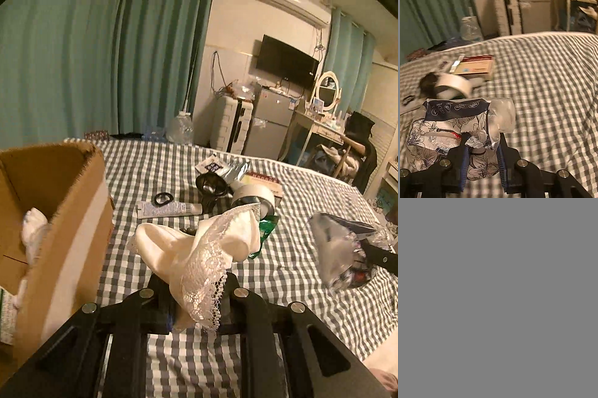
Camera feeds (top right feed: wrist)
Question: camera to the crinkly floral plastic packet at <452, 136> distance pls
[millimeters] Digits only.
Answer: 113

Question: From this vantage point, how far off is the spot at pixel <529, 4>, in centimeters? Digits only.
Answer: 129.7

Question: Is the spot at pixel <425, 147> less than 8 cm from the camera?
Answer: no

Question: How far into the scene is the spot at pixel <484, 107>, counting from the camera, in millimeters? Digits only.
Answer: 128

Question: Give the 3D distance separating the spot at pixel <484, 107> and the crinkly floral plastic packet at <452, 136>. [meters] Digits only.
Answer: 0.040

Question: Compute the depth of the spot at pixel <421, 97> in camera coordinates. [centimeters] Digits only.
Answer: 35.6

